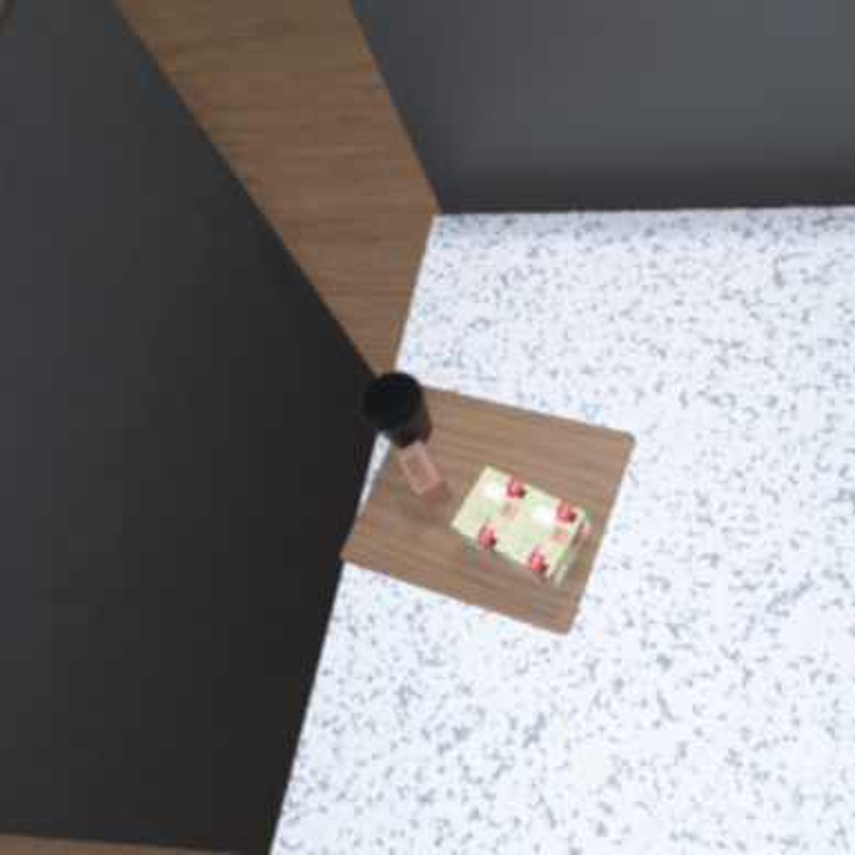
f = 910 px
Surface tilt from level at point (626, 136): 90°
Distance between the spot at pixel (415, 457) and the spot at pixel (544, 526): 7 inches
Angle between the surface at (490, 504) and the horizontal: 0°
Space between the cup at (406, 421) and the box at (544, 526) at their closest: 4 inches
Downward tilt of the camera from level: 58°
